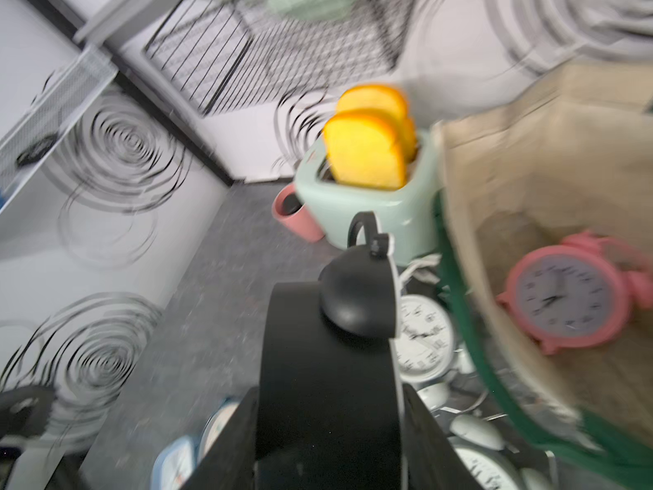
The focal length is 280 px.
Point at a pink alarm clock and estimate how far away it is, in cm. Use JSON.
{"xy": [567, 297], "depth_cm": 31.3}
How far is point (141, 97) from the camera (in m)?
0.67
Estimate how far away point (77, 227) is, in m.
0.61
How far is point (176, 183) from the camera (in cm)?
76.7
